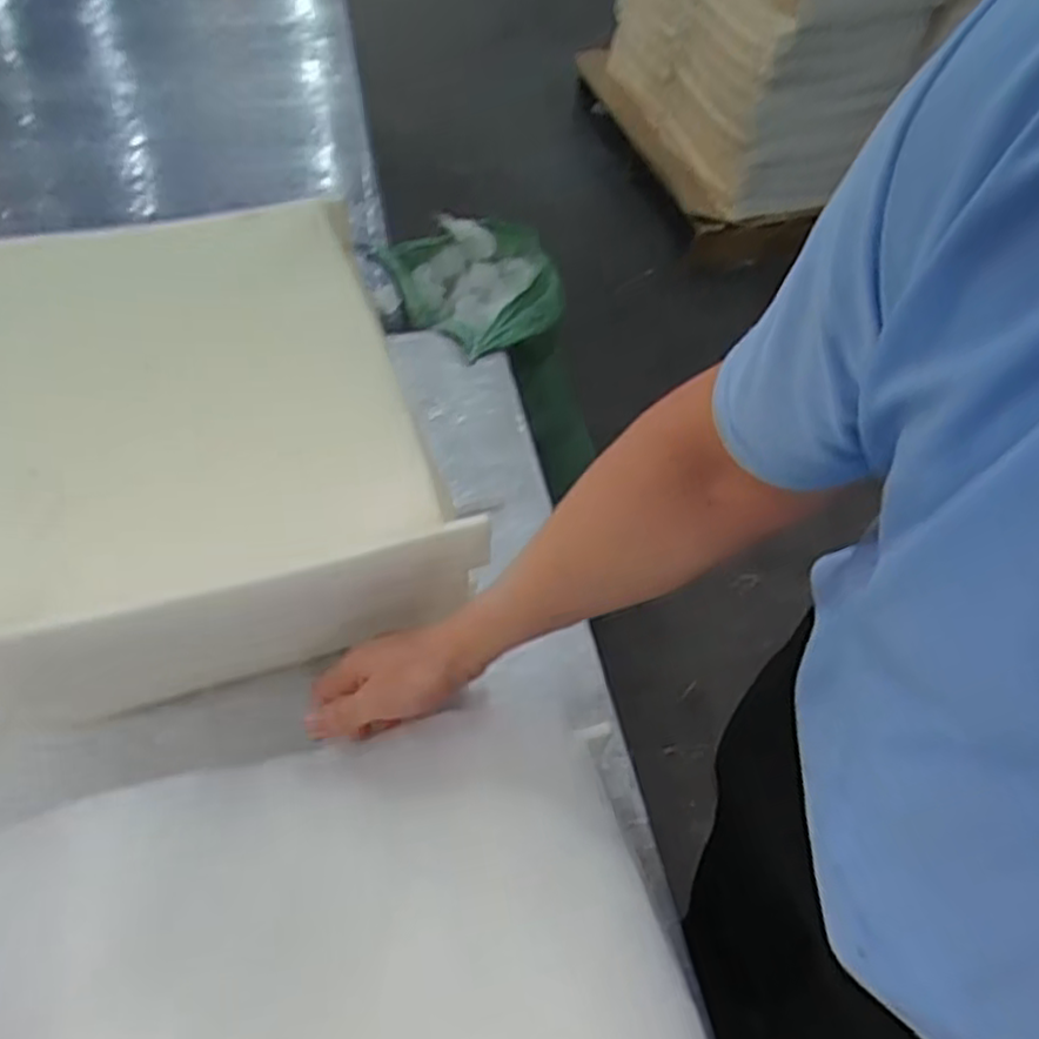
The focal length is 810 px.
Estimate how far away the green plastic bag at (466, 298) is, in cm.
109.9
